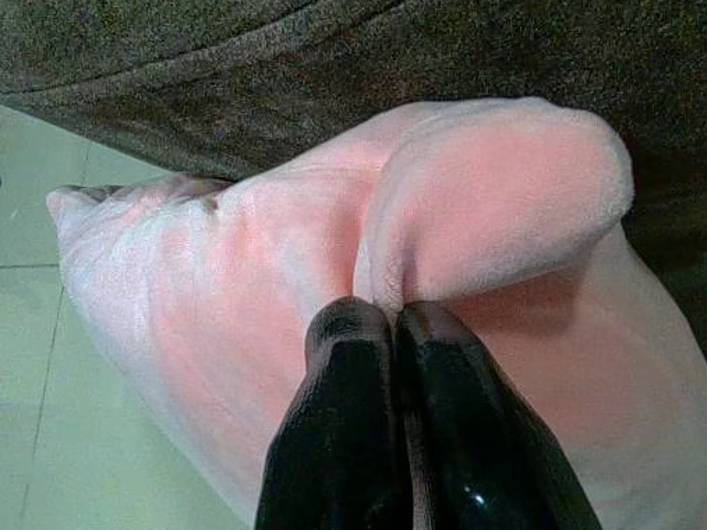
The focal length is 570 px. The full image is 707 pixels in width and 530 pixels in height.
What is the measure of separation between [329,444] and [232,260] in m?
0.109

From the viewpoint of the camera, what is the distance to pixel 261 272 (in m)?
0.152

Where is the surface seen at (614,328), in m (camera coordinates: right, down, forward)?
(0.070, 0.017, 0.151)

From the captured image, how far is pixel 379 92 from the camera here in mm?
145

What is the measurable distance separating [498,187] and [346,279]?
0.130 ft

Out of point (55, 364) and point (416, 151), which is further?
point (55, 364)

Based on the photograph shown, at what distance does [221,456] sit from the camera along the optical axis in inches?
7.65

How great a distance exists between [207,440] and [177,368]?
28mm

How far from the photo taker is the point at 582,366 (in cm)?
14.3

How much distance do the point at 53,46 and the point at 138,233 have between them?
2.87 inches

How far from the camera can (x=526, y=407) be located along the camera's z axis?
0.069 meters

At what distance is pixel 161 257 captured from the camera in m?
0.194

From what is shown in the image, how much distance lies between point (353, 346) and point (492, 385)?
1.9 cm

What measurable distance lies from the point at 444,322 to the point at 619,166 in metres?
0.045

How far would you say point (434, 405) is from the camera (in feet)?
0.222

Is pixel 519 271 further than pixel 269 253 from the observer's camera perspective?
No

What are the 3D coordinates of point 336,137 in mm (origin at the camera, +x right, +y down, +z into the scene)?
(-5, -37, 163)

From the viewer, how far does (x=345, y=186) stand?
143 mm

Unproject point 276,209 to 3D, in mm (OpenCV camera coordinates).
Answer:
(-21, -15, 154)

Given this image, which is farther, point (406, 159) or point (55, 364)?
point (55, 364)

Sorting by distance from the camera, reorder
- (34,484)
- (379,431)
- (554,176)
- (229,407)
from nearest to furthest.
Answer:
(379,431), (554,176), (229,407), (34,484)

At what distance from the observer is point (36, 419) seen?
88.8 cm

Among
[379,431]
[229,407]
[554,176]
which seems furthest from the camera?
[229,407]
